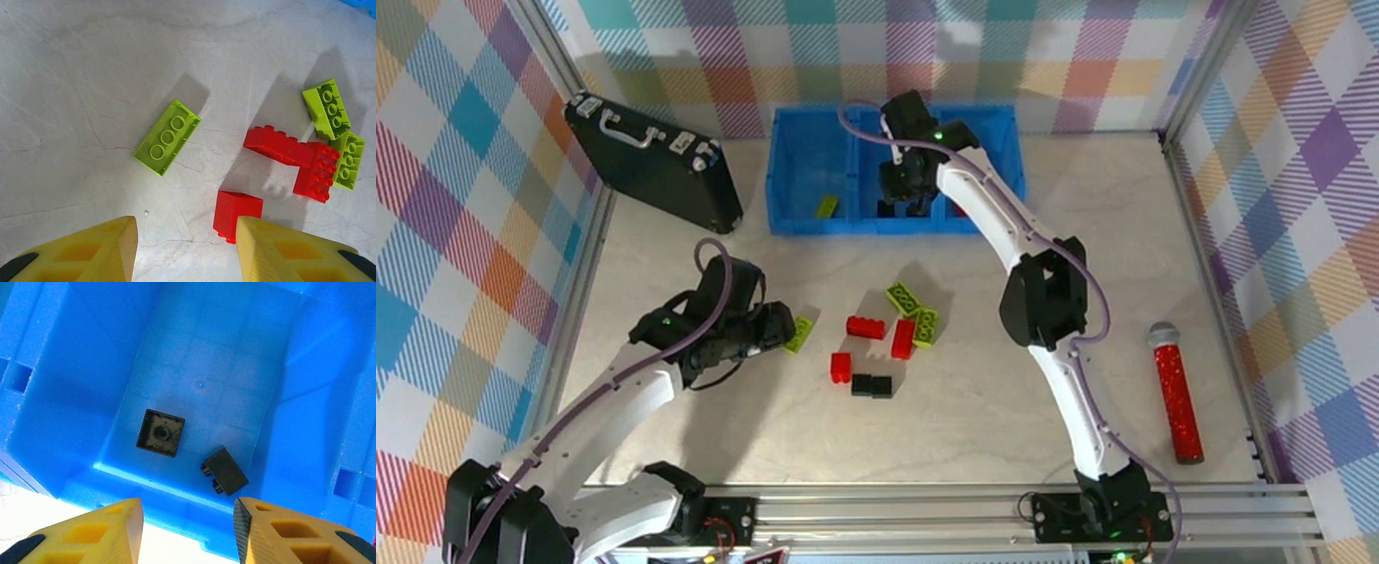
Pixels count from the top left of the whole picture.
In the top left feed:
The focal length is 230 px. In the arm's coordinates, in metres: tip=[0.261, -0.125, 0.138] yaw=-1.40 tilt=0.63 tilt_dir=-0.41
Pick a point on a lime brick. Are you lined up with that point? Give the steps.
Lime brick: pixel (167, 137)
Spot straight below the gripper: (135, 189)
Error right in the picture ≈ 0.026 m
Error up in the picture ≈ 0.045 m
Picture right, in the arm's axes = (cos(yaw), sin(yaw)) = (cos(-1.40), sin(-1.40)) = (0.170, -0.985)
Picture up, in the arm's axes = (-sin(yaw), cos(yaw)) = (0.985, 0.170)
Move = error right * picture right + error up * picture up = 0.026 * (0.170, -0.985) + 0.045 * (0.985, 0.170) = (0.049, -0.018) m
Target = tip + move = (0.261, -0.125) + (0.049, -0.018) = (0.310, -0.143) m
Distance to move = sqrt(0.049^2 + (-0.018)^2) = 0.052 m
Lined up (within 0.02 m)? 0.052 >= 0.02, so no
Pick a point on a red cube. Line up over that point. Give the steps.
Red cube: pixel (237, 207)
Spot straight below the gripper: (135, 189)
Error right in the picture ≈ 0.084 m
Error up in the picture ≈ -0.018 m
Picture right, in the arm's axes = (cos(yaw), sin(yaw)) = (cos(-1.40), sin(-1.40)) = (0.170, -0.985)
Picture up, in the arm's axes = (-sin(yaw), cos(yaw)) = (0.985, 0.170)
Move = error right * picture right + error up * picture up = 0.084 * (0.170, -0.985) + (-0.018) * (0.985, 0.170) = (-0.003, -0.086) m
Target = tip + move = (0.261, -0.125) + (-0.003, -0.086) = (0.258, -0.211) m
Distance to move = sqrt((-0.003)^2 + (-0.086)^2) = 0.086 m
Lined up already (within 0.02 m)? 0.086 >= 0.02, so no
